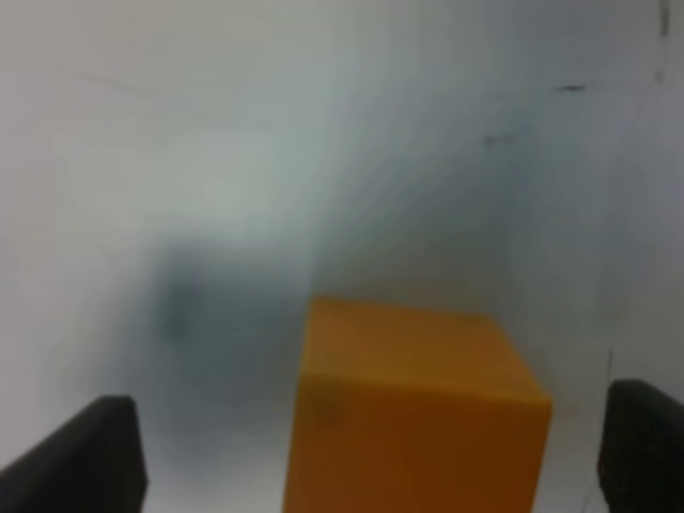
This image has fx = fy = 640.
The distance of the point at (106, 162) from the orange cube @ (412, 417) is about 7 cm.
The distance of the point at (183, 369) from the point at (464, 308) is about 6 cm.
The distance of the point at (407, 60) from the point at (56, 329) is about 9 cm.
The distance of the point at (569, 359) from the point at (291, 243) is about 6 cm.
Between the orange cube @ (412, 417) and the point at (183, 369), the more distant from the lens is the point at (183, 369).
From the viewpoint of this photo, the point at (56, 329) is 13 cm away.
